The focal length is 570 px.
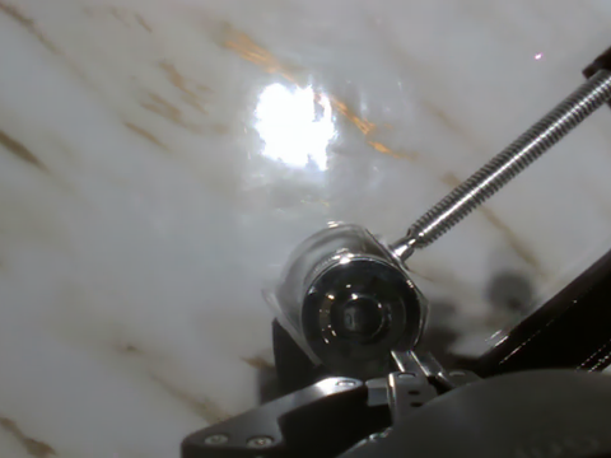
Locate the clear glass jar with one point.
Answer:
(313, 260)

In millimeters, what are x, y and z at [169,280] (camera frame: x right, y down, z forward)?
(-78, 30, 333)

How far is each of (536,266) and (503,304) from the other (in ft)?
0.095

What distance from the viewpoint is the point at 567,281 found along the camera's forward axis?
0.331 m

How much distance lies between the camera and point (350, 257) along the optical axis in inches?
10.26

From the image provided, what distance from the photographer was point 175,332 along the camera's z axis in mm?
334

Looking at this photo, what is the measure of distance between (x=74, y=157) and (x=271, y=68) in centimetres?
12.3

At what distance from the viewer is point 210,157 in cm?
33.0

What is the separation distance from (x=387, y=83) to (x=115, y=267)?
0.188m

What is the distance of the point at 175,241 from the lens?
33.2 cm

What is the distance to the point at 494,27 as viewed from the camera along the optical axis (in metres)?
0.327

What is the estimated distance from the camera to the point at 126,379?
335 mm

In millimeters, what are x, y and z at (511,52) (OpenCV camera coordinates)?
(117, -100, 328)

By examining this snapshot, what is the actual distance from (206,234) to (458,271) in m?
0.147

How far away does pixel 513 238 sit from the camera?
33.1 centimetres
